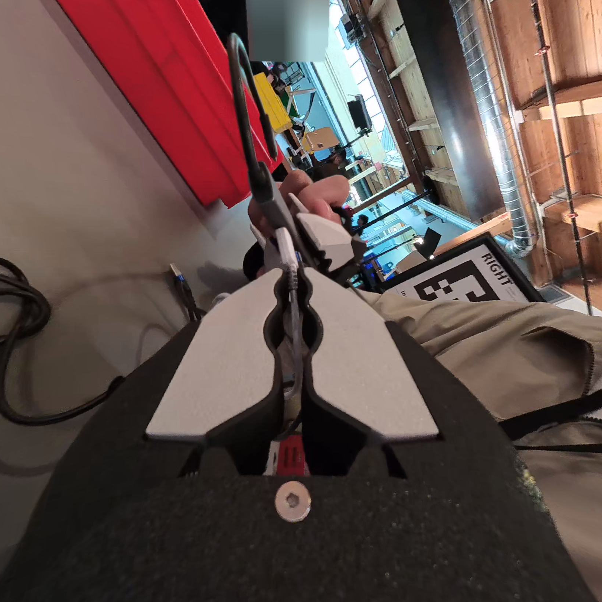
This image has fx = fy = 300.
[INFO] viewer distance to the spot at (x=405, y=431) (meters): 0.065
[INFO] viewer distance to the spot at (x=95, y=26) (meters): 0.285
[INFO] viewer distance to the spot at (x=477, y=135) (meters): 3.837
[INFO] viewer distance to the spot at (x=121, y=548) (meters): 0.044
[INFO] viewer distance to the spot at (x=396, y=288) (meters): 0.802
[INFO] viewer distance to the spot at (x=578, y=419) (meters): 0.322
